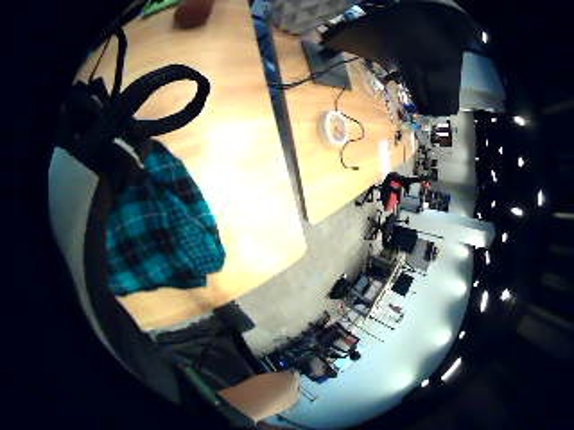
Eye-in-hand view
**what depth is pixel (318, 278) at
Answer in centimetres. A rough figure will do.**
Maybe 199 centimetres.

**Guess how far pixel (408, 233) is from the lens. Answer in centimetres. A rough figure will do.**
Maybe 232 centimetres.

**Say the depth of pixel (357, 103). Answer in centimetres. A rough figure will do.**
49 centimetres.

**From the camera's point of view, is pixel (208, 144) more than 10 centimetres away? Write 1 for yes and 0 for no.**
1

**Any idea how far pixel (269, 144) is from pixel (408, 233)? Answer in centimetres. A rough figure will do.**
343 centimetres or so.

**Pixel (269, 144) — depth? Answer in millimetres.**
Around 257 millimetres.

